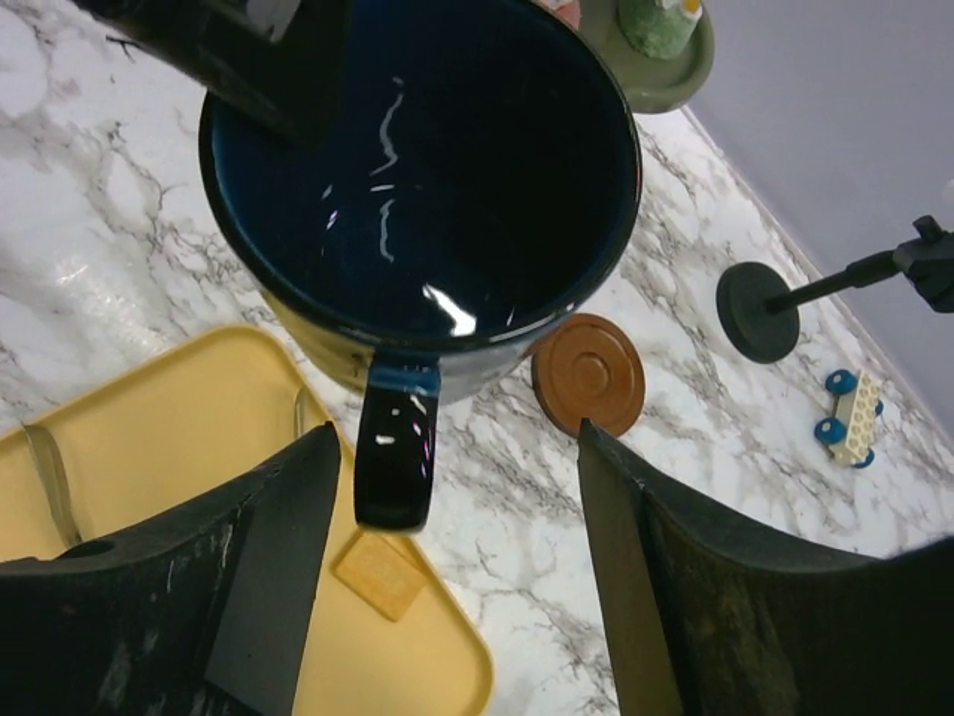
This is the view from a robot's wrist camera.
Would cropping away the left half of this picture keep the part of the tray @ [194, 418] in view? no
In the picture, is moving to the tray @ [194, 418] from the centre a move away from or towards the left edge? towards
